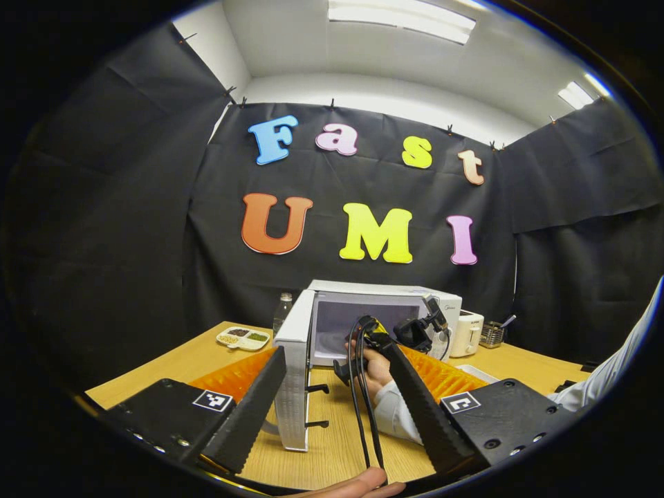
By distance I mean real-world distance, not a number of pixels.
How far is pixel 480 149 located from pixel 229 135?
1527mm

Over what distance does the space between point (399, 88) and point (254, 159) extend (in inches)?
52.63

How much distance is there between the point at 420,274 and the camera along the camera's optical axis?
947mm

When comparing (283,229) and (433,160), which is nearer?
(283,229)

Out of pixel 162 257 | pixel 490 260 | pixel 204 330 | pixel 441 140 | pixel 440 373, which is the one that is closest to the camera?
pixel 440 373

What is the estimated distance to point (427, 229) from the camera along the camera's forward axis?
3.247 ft

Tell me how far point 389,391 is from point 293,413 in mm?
144

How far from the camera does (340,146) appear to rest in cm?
101.8

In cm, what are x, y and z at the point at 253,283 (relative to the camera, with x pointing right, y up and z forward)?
(-32.6, -15.9, 86.6)

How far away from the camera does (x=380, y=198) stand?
3.318ft

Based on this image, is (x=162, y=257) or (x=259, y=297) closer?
(x=162, y=257)

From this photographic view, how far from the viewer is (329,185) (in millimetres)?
991

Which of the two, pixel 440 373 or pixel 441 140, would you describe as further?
pixel 441 140

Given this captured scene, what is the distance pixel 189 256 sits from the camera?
79.5 centimetres

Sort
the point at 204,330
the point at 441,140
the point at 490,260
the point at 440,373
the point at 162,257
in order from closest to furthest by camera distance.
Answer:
the point at 440,373, the point at 162,257, the point at 204,330, the point at 490,260, the point at 441,140

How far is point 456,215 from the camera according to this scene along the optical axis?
992mm

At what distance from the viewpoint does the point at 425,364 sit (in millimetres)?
109

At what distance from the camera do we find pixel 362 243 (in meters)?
0.96

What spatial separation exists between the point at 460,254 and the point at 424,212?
0.30 metres

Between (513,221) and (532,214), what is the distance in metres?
0.14

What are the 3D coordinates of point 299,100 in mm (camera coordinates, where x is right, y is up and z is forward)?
(-215, 1034, 1061)

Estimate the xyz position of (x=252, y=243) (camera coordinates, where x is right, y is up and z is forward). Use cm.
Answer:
(-33.4, 2.5, 88.9)

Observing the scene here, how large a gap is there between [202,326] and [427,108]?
1.99 m
